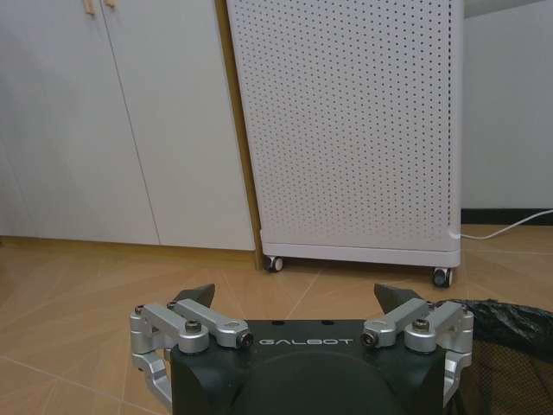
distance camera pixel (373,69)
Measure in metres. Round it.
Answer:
~0.79 metres
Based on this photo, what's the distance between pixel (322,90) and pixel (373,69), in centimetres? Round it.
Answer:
~13 centimetres
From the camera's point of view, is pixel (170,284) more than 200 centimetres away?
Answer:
no
